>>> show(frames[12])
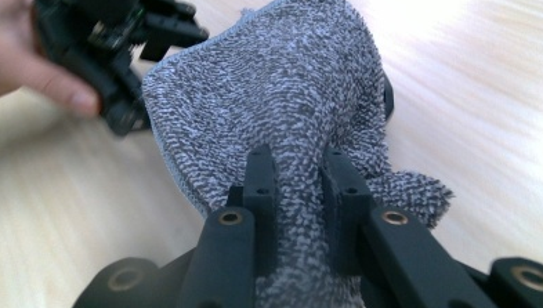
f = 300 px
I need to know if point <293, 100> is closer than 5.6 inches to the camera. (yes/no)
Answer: Yes
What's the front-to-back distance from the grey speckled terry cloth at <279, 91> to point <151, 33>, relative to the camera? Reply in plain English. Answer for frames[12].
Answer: Something like 4.4 inches.
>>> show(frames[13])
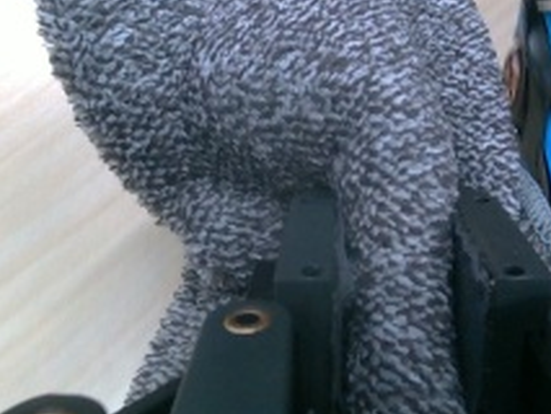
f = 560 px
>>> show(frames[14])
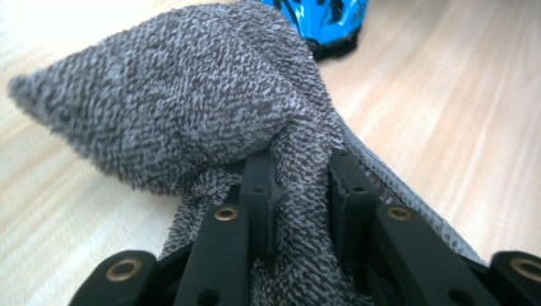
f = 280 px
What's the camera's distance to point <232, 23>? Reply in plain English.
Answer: Roughly 3.7 inches from the viewpoint.
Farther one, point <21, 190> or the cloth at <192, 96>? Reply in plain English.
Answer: Point <21, 190>, by depth.
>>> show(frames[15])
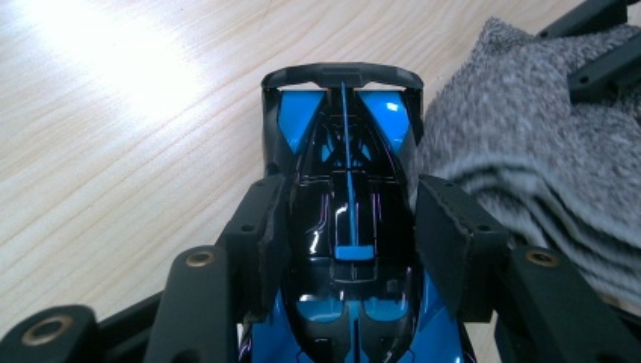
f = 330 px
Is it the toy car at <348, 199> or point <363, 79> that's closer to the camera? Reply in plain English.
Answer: Looks like the toy car at <348, 199>.
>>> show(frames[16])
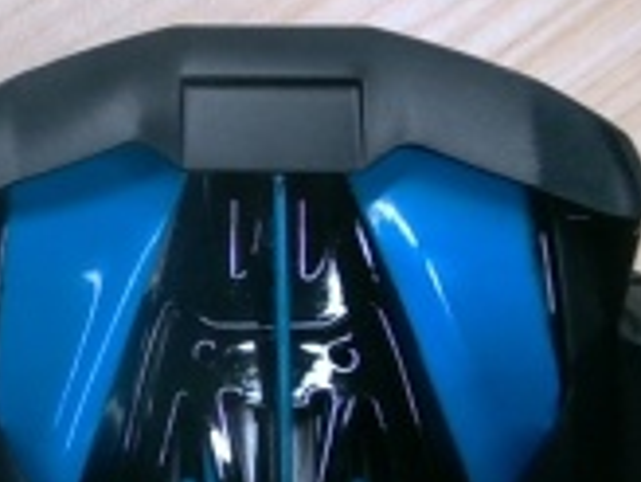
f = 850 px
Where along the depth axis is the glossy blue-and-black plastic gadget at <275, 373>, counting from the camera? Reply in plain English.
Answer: Estimated at 2.9 inches.
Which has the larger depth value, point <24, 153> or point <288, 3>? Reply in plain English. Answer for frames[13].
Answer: Point <24, 153>, I'd say.
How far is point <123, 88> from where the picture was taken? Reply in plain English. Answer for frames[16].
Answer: Depth: 2.8 inches.
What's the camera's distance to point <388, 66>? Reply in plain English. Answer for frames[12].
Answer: Depth: 10.3 inches.
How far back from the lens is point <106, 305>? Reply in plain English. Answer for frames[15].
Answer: Maybe 4.7 inches.
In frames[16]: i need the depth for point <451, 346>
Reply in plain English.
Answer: 3.0 inches or so.
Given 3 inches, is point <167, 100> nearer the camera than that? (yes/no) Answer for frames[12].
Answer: No
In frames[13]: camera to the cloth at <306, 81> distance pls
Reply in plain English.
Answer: Depth: 3.2 inches.
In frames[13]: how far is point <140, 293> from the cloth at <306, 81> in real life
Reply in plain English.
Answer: I'd say 4.2 inches.
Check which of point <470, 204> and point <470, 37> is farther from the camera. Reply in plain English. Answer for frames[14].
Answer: Point <470, 37> is more distant.
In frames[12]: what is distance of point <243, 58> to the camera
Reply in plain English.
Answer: Somewhere near 4.5 inches.
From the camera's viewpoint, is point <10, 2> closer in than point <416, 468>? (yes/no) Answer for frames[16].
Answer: No
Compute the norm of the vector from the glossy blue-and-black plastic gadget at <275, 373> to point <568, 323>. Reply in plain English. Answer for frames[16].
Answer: roughly 1.0 inches
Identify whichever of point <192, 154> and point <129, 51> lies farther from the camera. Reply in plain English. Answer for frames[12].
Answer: Point <129, 51> is the farther one.
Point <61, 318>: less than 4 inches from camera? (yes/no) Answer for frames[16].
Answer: Yes
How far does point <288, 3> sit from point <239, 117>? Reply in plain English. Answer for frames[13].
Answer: roughly 0.8 inches
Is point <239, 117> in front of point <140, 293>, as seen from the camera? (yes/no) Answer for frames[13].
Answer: Yes
